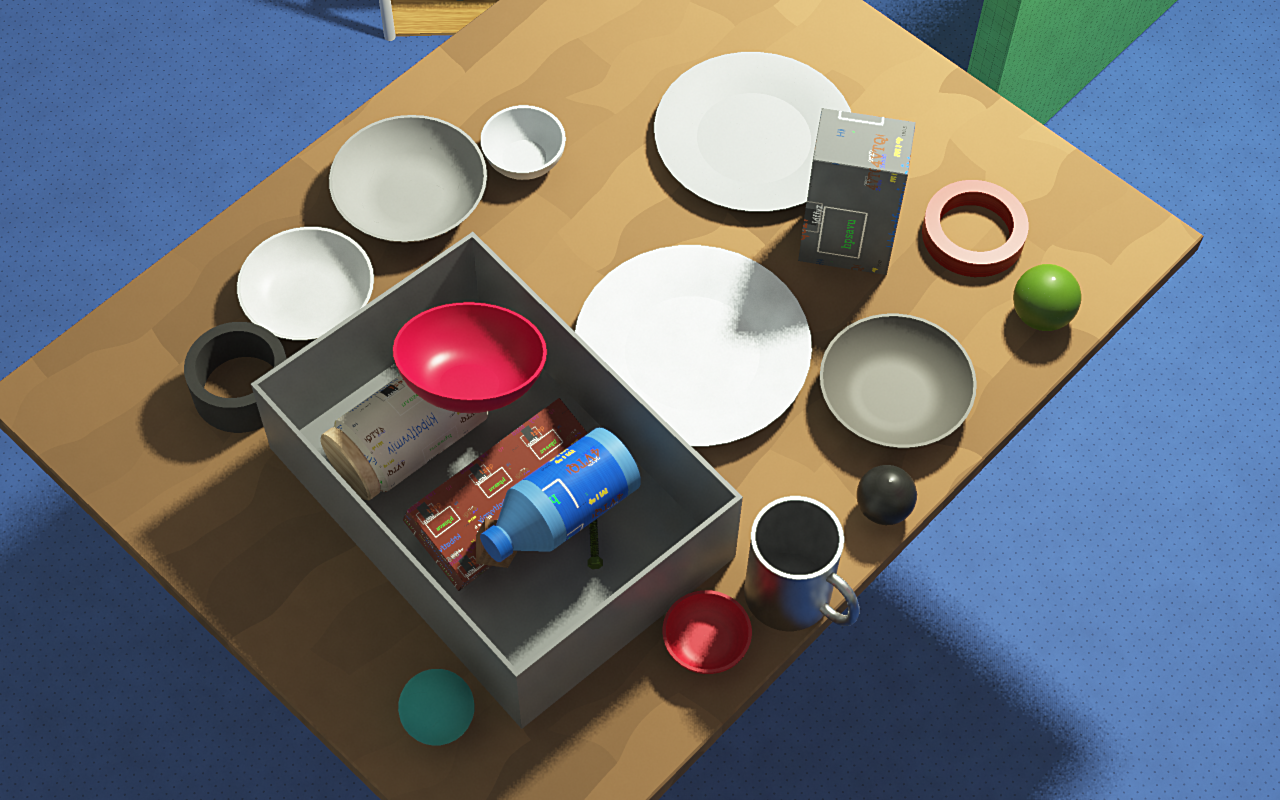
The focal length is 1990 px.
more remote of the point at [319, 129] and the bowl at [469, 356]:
The point at [319, 129]
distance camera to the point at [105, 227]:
2.9m
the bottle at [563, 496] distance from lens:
1.7m
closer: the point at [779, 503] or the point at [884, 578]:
The point at [779, 503]
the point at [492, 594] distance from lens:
1.8m
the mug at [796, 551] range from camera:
1.9m
